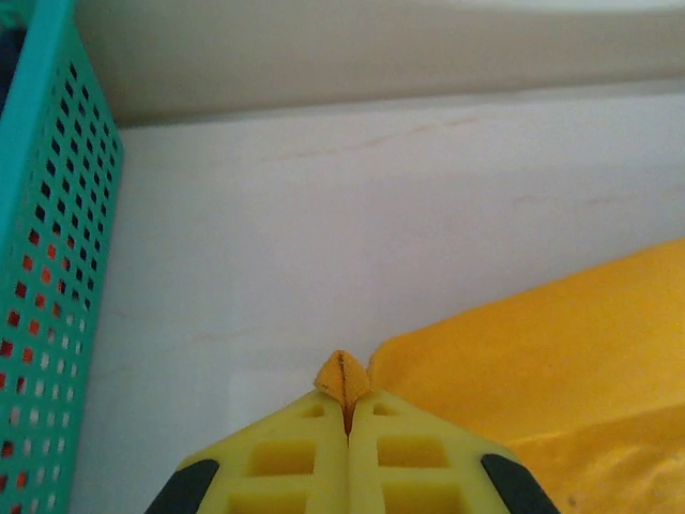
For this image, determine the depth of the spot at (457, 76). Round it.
The camera is 10 inches from the spot at (457, 76).
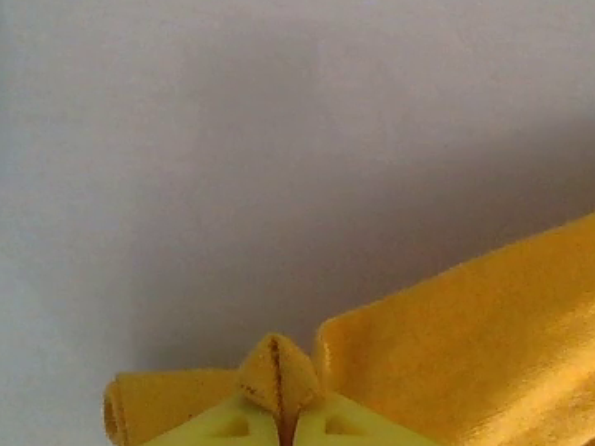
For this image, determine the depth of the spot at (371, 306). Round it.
The camera is 6 inches from the spot at (371, 306).
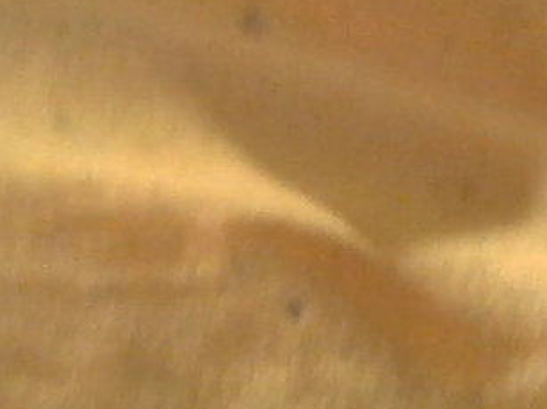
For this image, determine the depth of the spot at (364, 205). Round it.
The camera is 4 inches from the spot at (364, 205).
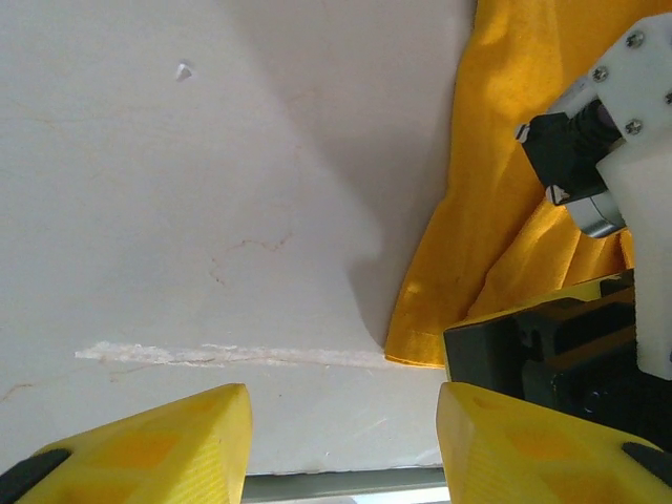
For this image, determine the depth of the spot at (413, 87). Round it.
The camera is 7 inches from the spot at (413, 87).
